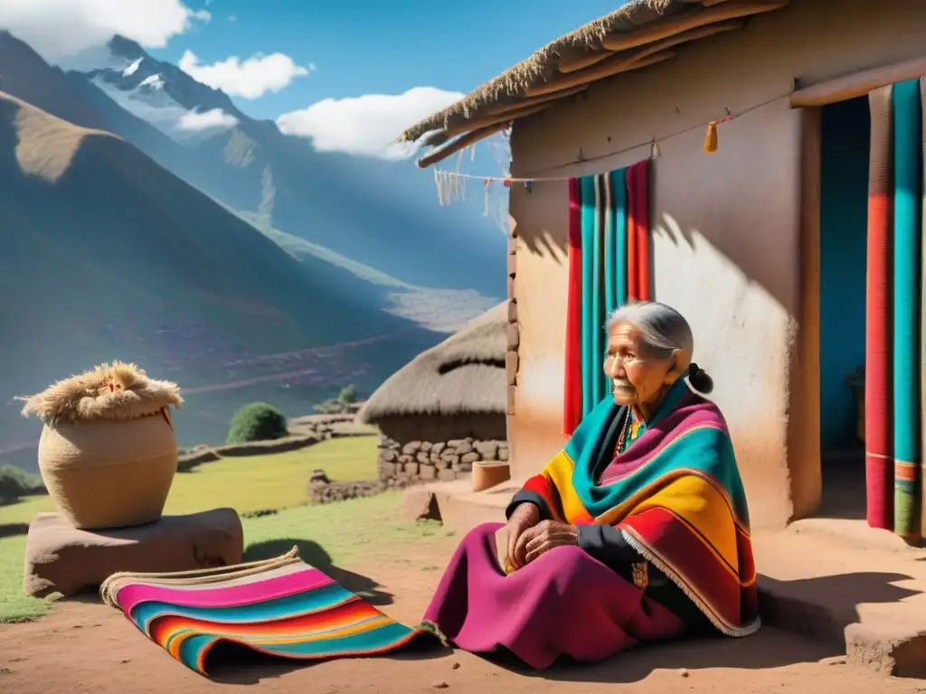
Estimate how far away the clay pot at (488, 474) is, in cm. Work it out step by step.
Edges: (471, 476), (510, 476)
True span: about 33.5 cm
Apparent span = 510 - 471 = 39 px
Focal length: about 830 px
Distance = focal length * true span / apparent span = 830 * 33.5 / 39 = 712.9 cm
